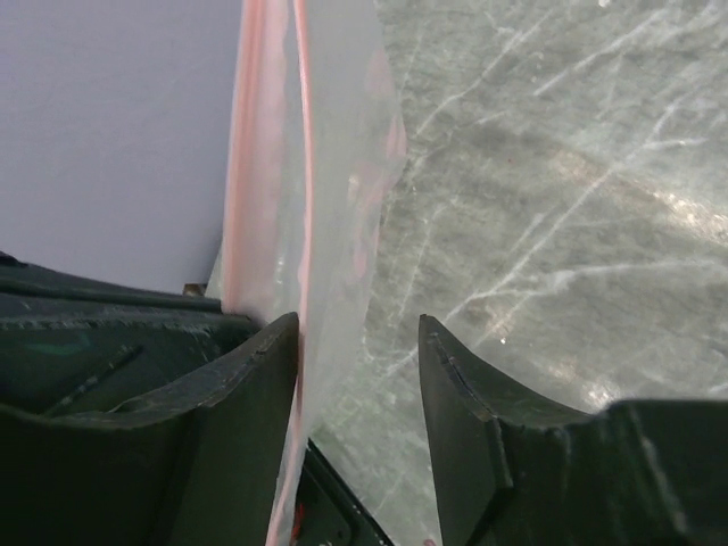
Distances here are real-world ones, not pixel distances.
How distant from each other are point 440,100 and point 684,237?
204 millimetres

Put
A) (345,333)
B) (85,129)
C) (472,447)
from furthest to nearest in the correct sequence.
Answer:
(85,129) > (345,333) > (472,447)

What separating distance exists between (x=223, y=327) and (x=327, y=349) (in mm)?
306

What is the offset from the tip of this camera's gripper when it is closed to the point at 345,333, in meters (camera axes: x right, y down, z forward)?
(-0.021, 0.041, 0.272)

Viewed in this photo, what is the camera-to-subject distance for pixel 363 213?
0.41 meters

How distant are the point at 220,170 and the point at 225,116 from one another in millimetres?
67

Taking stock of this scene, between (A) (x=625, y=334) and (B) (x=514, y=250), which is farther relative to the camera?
(B) (x=514, y=250)

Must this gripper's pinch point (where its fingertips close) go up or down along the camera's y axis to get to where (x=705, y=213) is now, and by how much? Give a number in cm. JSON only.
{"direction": "up", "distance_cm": 5.0}

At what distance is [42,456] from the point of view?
4.0cm

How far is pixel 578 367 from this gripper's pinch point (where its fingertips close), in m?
0.20

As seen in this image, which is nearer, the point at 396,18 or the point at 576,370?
the point at 576,370

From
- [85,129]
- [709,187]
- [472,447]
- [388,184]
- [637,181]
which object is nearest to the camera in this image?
[472,447]

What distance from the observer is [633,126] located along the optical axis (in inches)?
10.56

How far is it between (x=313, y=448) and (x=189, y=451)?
0.41m

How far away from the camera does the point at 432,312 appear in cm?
35.8

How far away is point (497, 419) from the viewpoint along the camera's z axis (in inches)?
2.61

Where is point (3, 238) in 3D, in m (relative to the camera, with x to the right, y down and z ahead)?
(-0.377, -0.033, 0.452)

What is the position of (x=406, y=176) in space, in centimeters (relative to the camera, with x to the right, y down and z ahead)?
(2.9, -8.0, 38.1)

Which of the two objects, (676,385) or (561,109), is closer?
(676,385)

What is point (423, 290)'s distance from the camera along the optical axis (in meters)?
0.36

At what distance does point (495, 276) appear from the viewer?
324 mm

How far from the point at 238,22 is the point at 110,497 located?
54.9 cm

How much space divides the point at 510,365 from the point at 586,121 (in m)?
0.17

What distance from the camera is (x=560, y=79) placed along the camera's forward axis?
0.980ft

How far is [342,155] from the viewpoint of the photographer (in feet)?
1.42

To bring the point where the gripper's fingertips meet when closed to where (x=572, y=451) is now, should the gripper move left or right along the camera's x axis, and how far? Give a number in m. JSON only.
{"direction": "right", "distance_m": 0.024}

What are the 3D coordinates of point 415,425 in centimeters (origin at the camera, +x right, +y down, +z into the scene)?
(3.5, 12.7, 36.5)
